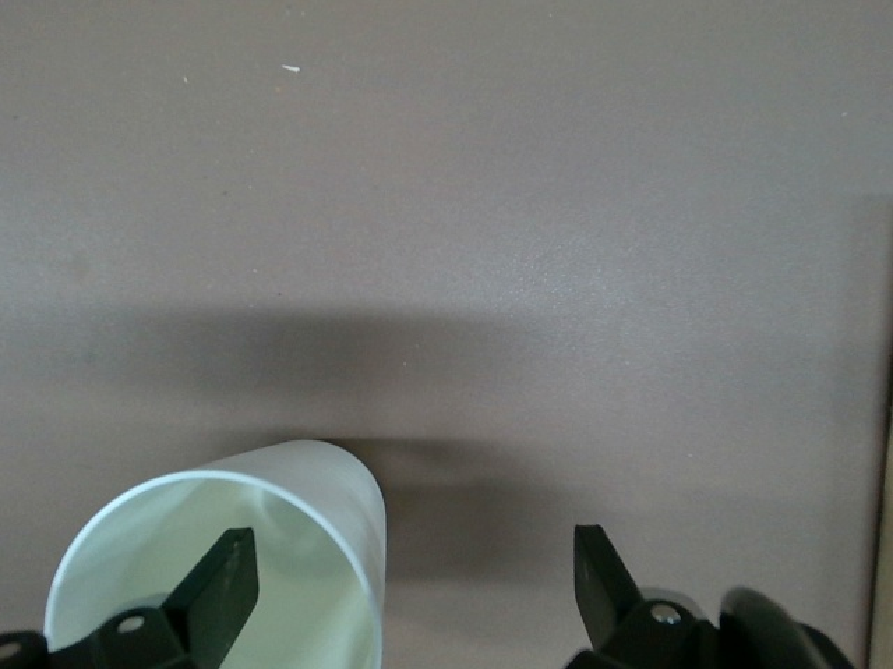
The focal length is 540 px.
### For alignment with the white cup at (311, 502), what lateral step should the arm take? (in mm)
left: 21

